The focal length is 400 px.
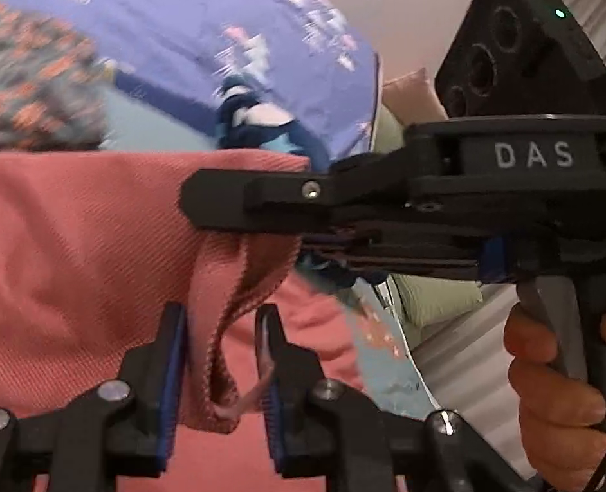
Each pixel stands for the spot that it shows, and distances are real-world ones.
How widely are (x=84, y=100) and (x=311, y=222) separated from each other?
26.2 cm

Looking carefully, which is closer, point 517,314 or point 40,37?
point 517,314

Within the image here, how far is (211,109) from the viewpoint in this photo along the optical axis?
2.361ft

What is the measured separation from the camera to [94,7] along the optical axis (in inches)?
22.66

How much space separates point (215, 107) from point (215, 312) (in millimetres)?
713

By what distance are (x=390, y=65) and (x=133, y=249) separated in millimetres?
1689

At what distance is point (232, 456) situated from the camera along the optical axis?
0.214 metres

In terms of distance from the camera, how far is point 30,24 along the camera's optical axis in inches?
11.96

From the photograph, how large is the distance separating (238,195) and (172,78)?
67.5 cm

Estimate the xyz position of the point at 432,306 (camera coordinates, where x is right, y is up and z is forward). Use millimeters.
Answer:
(430, -199, 1242)

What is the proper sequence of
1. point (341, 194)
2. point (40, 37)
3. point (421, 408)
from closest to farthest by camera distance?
point (341, 194), point (40, 37), point (421, 408)

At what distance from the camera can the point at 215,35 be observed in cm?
83.3

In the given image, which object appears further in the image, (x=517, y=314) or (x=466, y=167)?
(x=517, y=314)

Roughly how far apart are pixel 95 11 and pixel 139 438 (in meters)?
0.781

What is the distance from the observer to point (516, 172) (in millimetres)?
73

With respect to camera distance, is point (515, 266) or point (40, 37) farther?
point (40, 37)

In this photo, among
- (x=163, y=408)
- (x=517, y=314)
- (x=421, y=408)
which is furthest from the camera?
(x=421, y=408)

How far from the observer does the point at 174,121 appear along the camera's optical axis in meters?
0.500

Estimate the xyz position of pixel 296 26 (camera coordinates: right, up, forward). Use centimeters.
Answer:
(0.7, 67.9, 110.0)

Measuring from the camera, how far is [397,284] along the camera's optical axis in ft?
4.336

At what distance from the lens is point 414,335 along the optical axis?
1.294 meters

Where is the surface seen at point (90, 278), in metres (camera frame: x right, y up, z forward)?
(-0.069, -0.012, 0.116)

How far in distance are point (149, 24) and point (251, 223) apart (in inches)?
30.93
